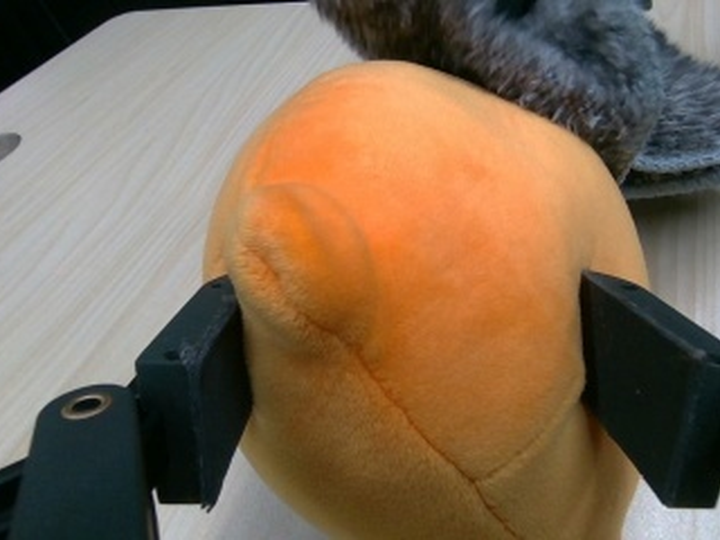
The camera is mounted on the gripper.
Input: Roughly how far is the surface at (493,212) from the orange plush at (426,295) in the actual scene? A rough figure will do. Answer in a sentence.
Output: I get 17 mm.
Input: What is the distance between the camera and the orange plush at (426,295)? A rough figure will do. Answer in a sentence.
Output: The camera is 73 mm from the orange plush at (426,295).
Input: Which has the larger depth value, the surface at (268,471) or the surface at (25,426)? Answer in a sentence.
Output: The surface at (25,426) is deeper.
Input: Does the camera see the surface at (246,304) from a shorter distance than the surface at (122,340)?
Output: Yes
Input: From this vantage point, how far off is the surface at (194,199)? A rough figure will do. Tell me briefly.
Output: Maybe 281 mm.
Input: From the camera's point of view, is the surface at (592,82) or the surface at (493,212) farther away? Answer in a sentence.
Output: I'd go with the surface at (592,82).
